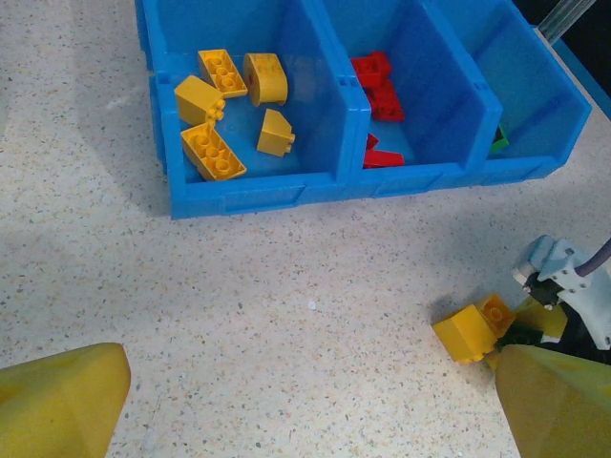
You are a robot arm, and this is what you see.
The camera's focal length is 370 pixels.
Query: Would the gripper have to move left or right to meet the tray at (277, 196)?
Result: left
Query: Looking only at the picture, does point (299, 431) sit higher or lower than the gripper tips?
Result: lower
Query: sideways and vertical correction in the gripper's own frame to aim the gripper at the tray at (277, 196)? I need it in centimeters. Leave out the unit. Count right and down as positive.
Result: [-3.0, 4.8]
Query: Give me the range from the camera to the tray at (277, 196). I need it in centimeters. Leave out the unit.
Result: 32.0
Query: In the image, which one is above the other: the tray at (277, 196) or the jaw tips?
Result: the tray at (277, 196)
